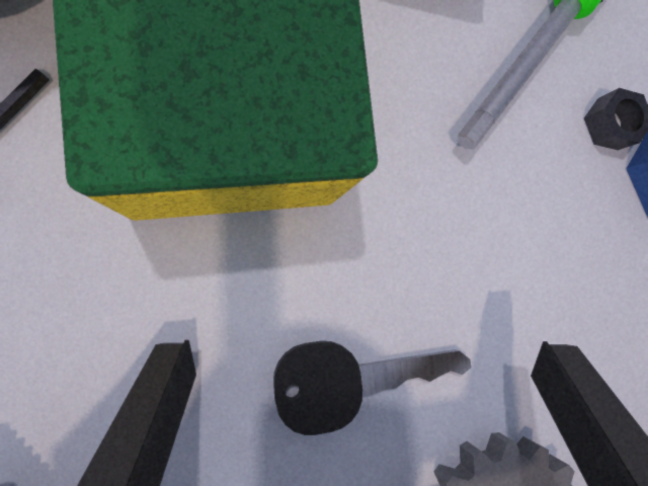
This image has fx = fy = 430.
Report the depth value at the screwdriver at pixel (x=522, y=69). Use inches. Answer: ~5.0in
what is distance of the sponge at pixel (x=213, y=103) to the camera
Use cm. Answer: ~7.8cm
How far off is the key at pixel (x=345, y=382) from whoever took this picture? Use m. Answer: ~0.116m
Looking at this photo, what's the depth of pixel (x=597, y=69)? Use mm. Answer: ~144mm
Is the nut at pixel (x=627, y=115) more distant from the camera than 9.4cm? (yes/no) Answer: yes
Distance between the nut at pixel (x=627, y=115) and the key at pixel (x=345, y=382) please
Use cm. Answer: ~12.5cm
